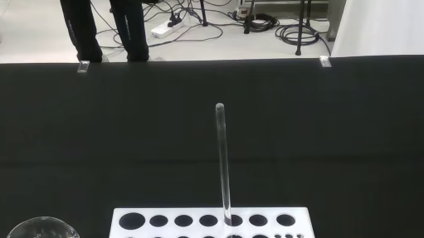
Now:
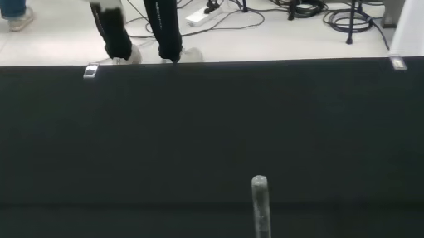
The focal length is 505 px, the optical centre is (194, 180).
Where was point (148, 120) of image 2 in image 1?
[133, 104]
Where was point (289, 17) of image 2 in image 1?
[245, 31]
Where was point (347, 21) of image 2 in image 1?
[296, 35]
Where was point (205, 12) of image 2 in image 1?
[168, 25]
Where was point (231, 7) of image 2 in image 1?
[193, 21]
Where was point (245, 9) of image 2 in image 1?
[205, 23]
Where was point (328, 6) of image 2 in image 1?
[279, 21]
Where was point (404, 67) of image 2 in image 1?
[329, 65]
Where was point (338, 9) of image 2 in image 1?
[288, 24]
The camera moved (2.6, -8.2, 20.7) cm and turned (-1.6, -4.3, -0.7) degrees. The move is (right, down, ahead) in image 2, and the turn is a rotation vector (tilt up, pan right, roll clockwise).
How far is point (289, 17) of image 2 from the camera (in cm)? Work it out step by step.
In image 1: (245, 31)
Lens distortion: small
With the camera's turn undone = (245, 31) rotated by (1.6, 4.3, 0.7) degrees = (286, 15)
Parallax in x = 286 - 289 = -3 px, too small to triangulate
Estimated depth ~ 263.4 cm
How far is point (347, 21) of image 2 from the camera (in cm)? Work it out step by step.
In image 1: (296, 35)
Lens distortion: small
With the camera's turn undone = (296, 35) rotated by (1.6, 4.3, 0.7) degrees = (339, 18)
Parallax in x = 339 - 347 = -8 px, too small to triangulate
Estimated depth ~ 258.6 cm
